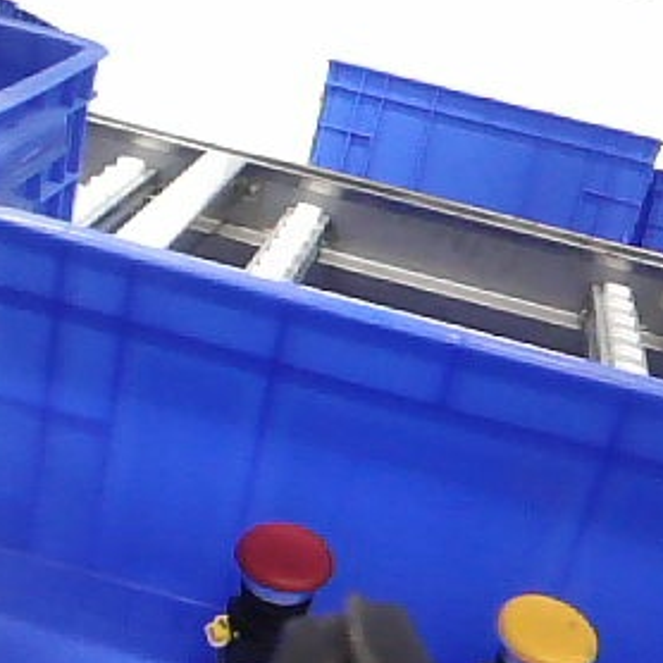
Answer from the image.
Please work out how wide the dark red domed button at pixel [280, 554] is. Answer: 1.5 inches
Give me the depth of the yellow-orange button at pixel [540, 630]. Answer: 17.2 inches
